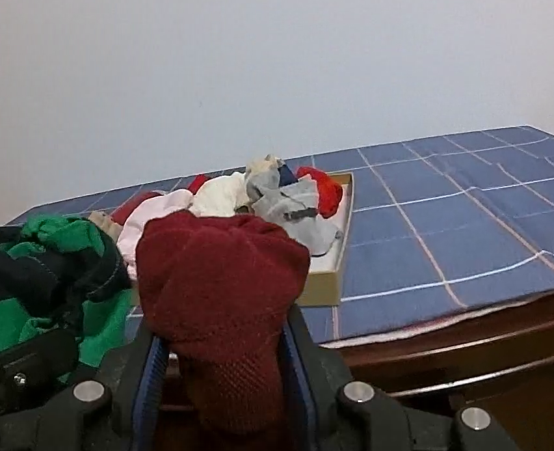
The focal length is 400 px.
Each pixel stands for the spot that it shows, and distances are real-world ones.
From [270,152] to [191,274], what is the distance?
74.0 cm

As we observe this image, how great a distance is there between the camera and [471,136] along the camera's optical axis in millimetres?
752

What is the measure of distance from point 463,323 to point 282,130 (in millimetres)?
602

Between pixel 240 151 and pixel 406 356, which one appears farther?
pixel 240 151

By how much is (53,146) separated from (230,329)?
35.80 inches

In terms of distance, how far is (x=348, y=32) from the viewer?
0.709 meters

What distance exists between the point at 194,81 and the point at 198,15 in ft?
0.441

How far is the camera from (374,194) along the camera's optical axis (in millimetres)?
545

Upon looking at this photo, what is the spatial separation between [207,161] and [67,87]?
36.0cm

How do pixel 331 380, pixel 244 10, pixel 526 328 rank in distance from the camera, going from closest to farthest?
1. pixel 331 380
2. pixel 526 328
3. pixel 244 10

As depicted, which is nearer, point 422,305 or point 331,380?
point 331,380

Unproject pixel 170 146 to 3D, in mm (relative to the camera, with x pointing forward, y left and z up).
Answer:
(819, 222, 167)

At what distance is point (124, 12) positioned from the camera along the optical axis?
703 millimetres

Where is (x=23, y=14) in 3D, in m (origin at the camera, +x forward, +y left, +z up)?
(0.694, 0.563, 0.484)

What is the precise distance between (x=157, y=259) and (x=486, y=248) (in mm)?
350

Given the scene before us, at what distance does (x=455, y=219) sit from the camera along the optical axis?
42.7 cm

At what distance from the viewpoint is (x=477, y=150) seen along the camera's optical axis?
651mm

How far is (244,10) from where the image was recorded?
2.298 feet

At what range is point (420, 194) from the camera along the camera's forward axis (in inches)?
20.16

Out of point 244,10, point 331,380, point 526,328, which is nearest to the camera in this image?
point 331,380

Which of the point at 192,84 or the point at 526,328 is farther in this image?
the point at 192,84

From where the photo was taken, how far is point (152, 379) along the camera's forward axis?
3.35 inches

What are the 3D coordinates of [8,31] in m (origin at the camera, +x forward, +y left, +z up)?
(0.709, 0.616, 0.456)
